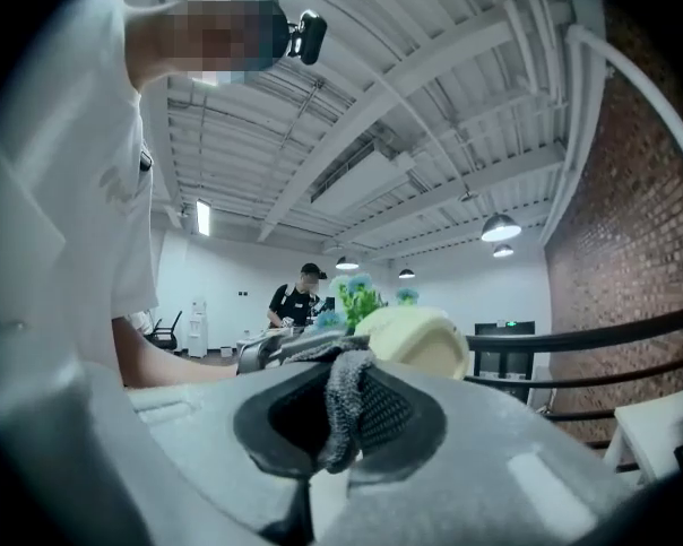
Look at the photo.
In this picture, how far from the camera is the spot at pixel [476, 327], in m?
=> Approximately 4.503 m
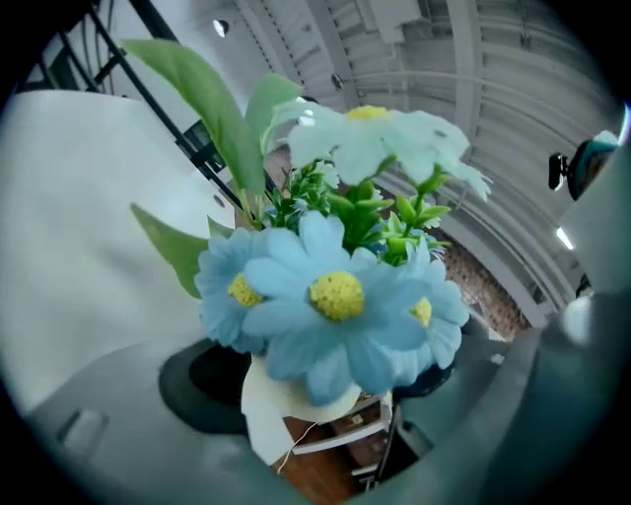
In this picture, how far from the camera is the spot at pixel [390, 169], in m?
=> Approximately 2.267 m
